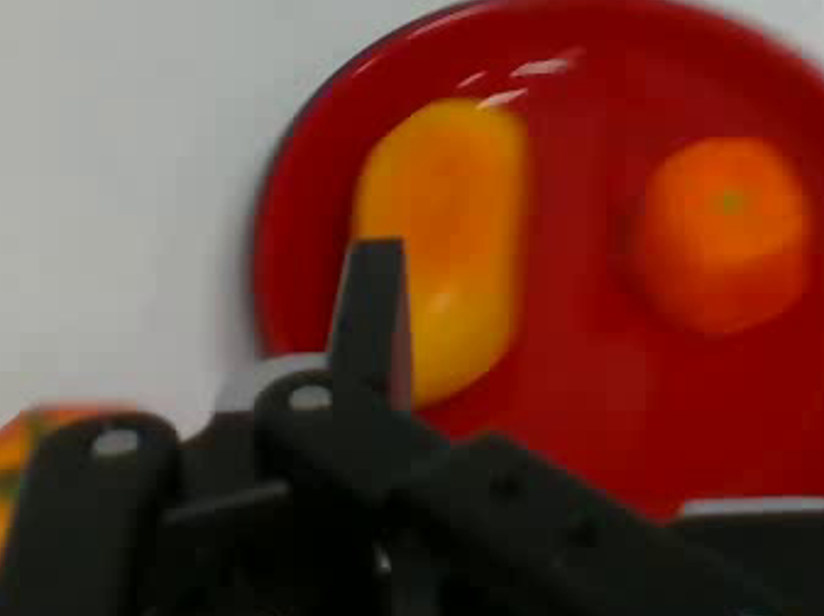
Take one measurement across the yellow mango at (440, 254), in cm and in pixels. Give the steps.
Real size ≈ 10.9 cm
Opposite edges: (440, 101), (440, 399)
Size in pixels = 399 - 101 = 298 px
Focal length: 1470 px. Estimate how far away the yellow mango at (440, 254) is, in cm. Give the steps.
Distance from the camera = focal length * real size / size in pixels = 1470 * 10.9 / 298 = 53.8 cm
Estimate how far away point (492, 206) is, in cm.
50.6
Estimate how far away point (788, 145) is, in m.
0.575
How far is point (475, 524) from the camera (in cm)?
10.9
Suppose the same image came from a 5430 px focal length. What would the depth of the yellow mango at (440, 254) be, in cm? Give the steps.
Distance from the camera = focal length * real size / size in pixels = 5430 * 10.9 / 298 = 198.6 cm
